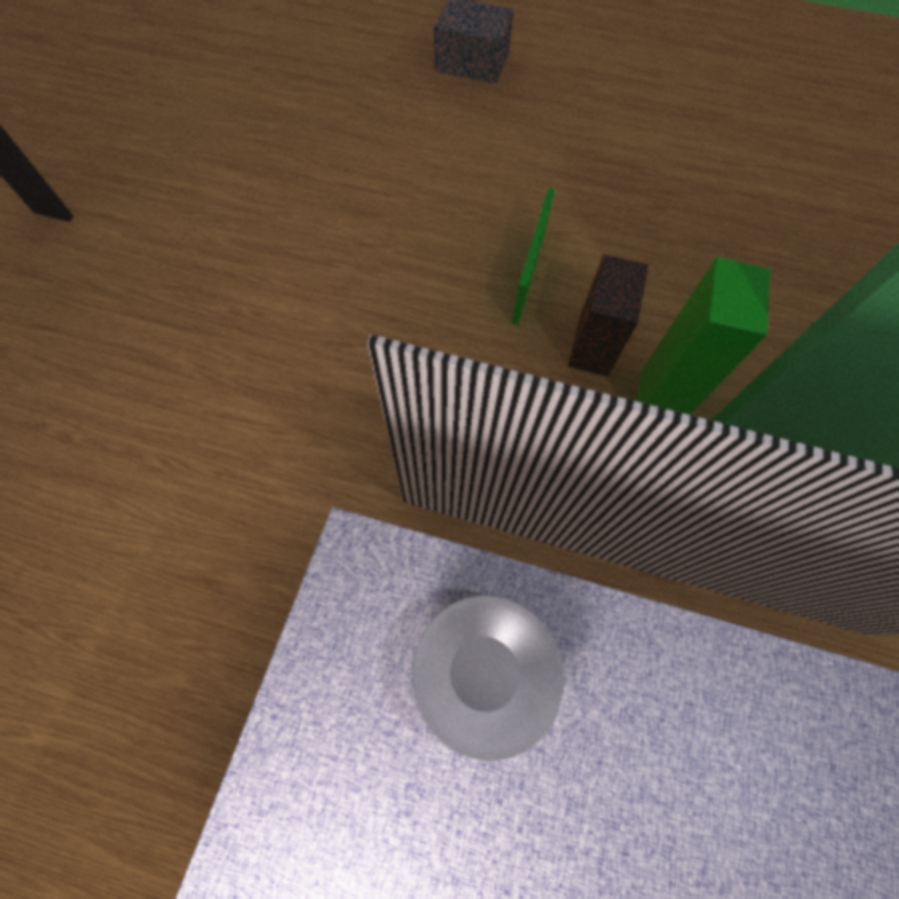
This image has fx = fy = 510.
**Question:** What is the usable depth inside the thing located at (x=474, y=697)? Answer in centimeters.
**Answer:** 7

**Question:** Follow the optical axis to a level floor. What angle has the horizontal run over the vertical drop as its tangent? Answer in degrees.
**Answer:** 24

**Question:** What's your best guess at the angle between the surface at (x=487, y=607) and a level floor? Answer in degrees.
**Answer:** 51

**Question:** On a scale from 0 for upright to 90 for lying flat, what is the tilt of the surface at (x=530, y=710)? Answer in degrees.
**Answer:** 43

